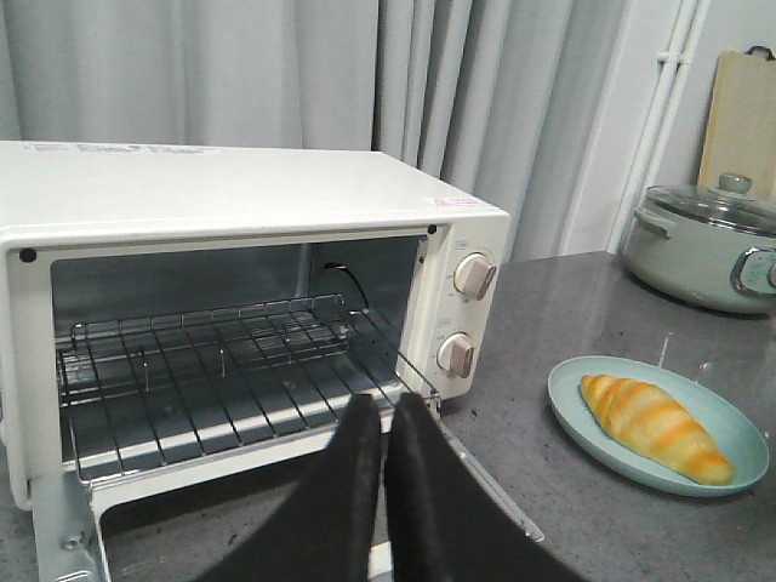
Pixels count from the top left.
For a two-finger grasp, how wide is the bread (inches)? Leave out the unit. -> 2.3
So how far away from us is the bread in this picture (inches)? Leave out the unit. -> 21.8
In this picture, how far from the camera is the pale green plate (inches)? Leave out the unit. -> 23.1
